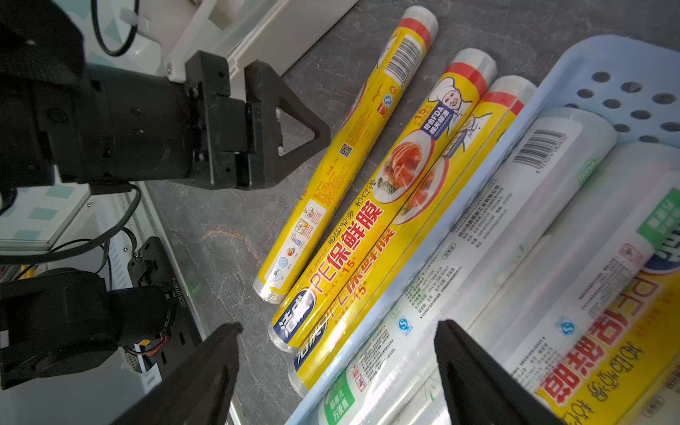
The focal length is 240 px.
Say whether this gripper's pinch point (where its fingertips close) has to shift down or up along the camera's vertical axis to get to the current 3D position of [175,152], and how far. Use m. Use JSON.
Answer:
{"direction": "up", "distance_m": 0.079}

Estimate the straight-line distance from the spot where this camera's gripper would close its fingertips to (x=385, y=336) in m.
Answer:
0.107

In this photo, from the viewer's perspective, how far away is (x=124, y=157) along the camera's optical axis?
0.121 meters

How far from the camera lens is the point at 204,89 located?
12.1 cm

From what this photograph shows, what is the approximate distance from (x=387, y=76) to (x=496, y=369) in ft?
0.770

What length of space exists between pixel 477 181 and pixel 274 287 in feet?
0.631

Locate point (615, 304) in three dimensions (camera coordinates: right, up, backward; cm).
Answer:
(17.6, -5.7, -14.9)

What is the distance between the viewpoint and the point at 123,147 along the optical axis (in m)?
0.119

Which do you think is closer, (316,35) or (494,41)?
(494,41)

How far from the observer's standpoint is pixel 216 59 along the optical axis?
0.404 feet

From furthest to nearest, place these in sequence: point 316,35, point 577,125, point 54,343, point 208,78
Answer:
1. point 316,35
2. point 54,343
3. point 577,125
4. point 208,78

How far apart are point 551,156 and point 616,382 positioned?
0.424 feet

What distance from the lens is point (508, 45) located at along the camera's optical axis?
23.0 centimetres

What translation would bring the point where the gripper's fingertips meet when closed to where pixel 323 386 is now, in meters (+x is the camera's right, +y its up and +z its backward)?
(-0.008, -0.063, -0.065)

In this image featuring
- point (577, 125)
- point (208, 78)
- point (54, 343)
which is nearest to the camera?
point (208, 78)

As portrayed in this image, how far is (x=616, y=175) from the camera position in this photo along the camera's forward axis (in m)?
0.150

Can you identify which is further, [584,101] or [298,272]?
[298,272]

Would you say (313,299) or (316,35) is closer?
(313,299)

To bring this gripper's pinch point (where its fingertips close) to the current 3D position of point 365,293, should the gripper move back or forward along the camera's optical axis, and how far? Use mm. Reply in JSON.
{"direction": "forward", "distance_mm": 102}

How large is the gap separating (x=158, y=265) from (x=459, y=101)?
41.9cm

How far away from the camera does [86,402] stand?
36.2cm

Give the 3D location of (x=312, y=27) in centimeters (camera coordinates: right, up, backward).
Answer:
(-2.8, 20.7, -29.5)

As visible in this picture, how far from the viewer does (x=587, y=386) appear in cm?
14.2

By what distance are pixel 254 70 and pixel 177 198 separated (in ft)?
0.995

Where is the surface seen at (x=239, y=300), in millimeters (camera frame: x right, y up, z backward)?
(-118, -108, -293)

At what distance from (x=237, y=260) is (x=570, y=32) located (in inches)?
15.95

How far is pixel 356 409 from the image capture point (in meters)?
0.178
